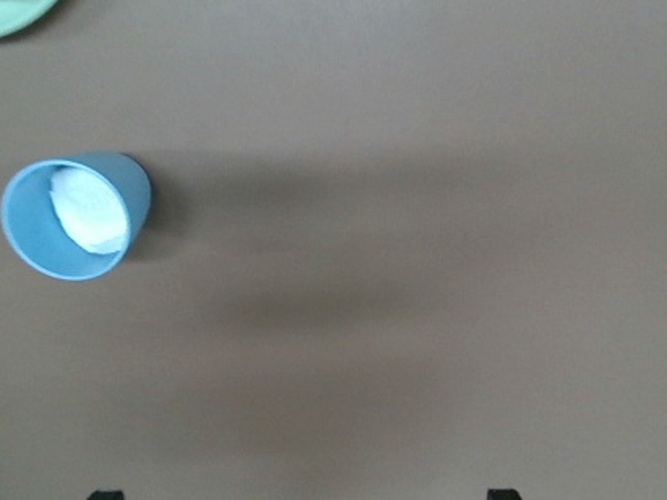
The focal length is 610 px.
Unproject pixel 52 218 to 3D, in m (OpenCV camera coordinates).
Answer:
(-0.199, -0.022, 0.438)

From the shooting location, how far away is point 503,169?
1.618 feet

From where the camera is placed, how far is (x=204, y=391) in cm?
54.6

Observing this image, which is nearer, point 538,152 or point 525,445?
point 538,152

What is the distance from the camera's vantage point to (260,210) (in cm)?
49.7

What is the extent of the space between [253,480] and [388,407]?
14.9cm

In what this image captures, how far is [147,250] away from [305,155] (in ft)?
0.496

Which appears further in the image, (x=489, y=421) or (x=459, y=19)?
(x=489, y=421)

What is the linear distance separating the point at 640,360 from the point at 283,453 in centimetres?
34.4

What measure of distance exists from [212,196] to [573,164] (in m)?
0.293

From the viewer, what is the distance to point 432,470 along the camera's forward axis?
22.87 inches

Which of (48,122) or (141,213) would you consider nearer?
(141,213)

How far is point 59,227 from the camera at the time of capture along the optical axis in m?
0.442

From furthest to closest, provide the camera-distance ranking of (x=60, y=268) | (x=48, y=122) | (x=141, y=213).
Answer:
(x=48, y=122), (x=141, y=213), (x=60, y=268)

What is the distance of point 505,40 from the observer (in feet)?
1.519

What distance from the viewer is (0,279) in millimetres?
508

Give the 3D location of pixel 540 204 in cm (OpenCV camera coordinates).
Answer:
(17.1, -3.8, 50.3)

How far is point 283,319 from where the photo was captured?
52.7 centimetres

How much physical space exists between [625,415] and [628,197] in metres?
0.215

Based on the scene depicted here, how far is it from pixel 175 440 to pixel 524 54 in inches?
17.58

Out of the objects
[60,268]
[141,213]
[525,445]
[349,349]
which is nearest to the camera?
[60,268]

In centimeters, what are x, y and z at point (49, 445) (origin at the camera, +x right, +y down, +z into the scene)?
(-26.1, 18.0, 55.8)

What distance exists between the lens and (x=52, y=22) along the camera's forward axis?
0.449m
